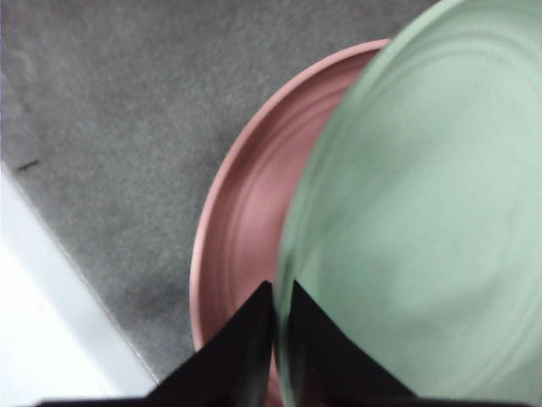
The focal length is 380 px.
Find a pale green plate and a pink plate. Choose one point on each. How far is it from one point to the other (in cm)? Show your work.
Pale green plate: at (412, 232), depth ~ 14.9 cm
Pink plate: at (240, 228), depth ~ 16.8 cm
Difference across the image ~ 6.9 cm
Depth difference = 16.8 - 14.9 = 1.9 cm
Total distance = sqrt(difference across the image**2 + depth difference**2) = sqrt(6.9**2 + 1.9**2) = 7.2 cm
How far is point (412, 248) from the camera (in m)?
0.151
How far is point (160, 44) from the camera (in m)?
0.169
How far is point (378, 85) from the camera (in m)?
0.117
